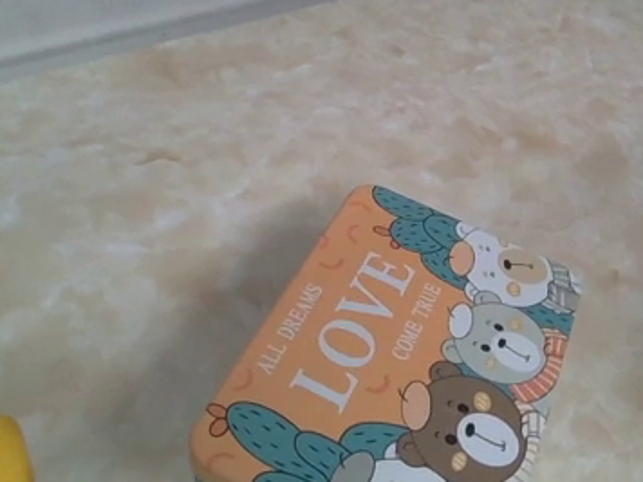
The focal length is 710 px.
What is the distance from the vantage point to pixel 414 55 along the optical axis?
1.920ft

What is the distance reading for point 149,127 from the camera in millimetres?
493

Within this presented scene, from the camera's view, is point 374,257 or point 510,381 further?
point 374,257

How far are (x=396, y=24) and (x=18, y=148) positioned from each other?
1.062ft

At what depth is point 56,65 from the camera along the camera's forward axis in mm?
535

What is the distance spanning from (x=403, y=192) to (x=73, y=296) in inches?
8.56

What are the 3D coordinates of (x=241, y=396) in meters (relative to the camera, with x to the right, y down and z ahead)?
(-0.032, 0.063, 0.296)

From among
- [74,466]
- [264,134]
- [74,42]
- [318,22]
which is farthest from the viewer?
[318,22]

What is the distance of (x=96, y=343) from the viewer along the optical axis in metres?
0.39

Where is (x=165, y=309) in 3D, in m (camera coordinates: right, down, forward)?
(-0.086, 0.038, 0.404)

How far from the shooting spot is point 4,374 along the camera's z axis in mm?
370

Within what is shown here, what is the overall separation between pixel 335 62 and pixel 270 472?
37.1 cm

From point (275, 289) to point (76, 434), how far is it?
0.423 ft

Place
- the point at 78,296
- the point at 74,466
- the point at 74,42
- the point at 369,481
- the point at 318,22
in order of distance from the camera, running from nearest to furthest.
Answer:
the point at 369,481
the point at 74,466
the point at 78,296
the point at 74,42
the point at 318,22

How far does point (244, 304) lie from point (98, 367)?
0.08m

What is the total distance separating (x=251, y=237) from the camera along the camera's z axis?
44.3cm

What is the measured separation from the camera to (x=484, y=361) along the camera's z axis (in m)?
0.32

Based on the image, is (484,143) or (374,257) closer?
(374,257)

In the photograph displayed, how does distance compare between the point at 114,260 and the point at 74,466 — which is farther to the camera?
the point at 114,260

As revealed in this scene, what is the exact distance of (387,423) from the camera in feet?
0.97

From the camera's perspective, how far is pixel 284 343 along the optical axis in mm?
314

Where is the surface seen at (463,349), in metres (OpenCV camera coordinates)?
(0.065, 0.049, 0.322)

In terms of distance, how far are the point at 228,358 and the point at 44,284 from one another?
11.1 cm
